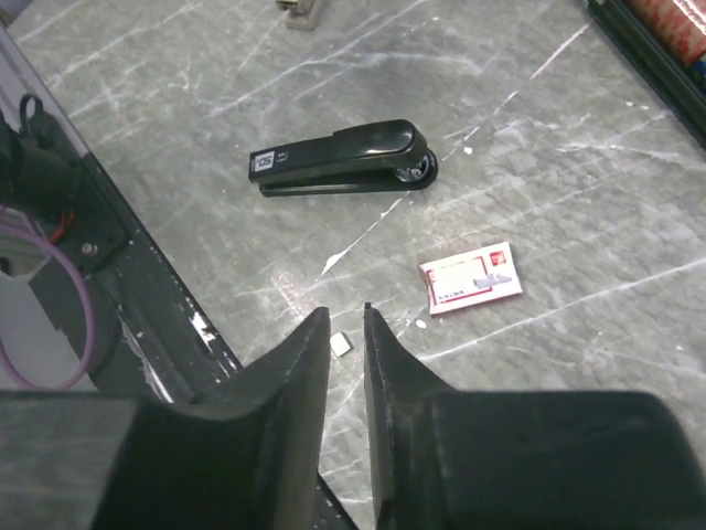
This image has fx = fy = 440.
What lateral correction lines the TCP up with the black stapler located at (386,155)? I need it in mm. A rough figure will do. Right by 21 millimeters.
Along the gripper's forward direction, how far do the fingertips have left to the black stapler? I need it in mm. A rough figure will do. 167 millimeters.
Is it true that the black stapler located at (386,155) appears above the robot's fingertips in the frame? Yes.
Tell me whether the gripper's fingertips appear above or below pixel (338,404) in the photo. Above.
